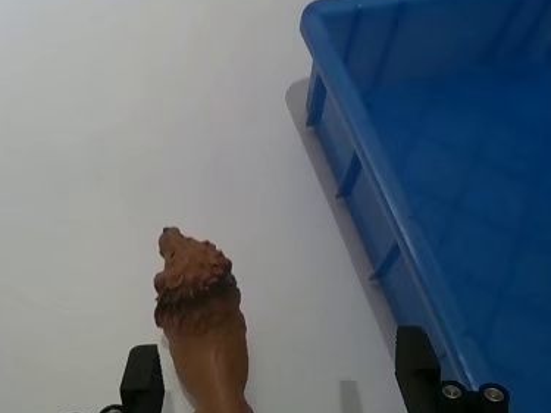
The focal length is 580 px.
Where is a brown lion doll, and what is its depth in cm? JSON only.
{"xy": [200, 316], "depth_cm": 20.3}
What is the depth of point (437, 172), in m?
0.306
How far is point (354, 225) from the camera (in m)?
0.299
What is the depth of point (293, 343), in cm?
26.8
